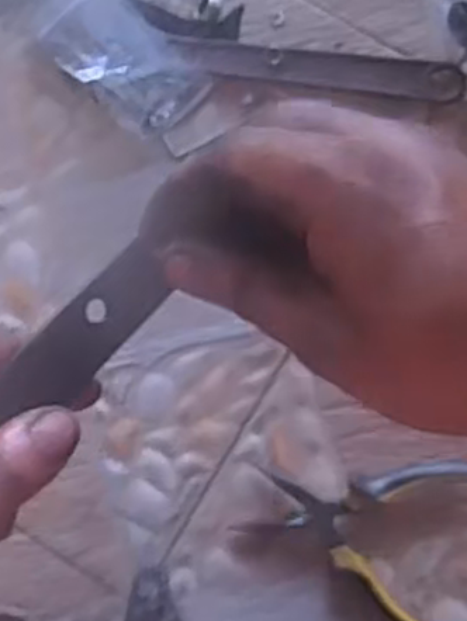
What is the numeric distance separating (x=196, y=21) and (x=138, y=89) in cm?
6.1

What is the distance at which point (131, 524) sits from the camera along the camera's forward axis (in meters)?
0.69

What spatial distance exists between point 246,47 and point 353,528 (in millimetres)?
323

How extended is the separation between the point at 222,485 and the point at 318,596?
93 millimetres

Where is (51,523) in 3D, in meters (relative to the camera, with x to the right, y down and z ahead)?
(-0.123, 0.142, 0.691)

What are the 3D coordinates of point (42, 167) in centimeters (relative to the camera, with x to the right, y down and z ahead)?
(-12.9, -9.6, 67.2)

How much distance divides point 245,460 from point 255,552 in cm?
6.0

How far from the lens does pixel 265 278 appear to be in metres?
0.31

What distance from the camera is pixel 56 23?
0.64 m

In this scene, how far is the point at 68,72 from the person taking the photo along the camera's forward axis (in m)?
0.65

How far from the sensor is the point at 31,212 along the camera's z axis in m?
0.68

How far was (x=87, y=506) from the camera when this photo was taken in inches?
27.10

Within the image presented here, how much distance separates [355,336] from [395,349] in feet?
0.04

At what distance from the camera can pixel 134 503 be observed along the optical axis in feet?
2.25

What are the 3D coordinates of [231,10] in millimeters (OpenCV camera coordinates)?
(-1, -200, 664)

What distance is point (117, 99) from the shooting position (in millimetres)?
663

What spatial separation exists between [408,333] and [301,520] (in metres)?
0.42

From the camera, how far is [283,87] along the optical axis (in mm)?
665
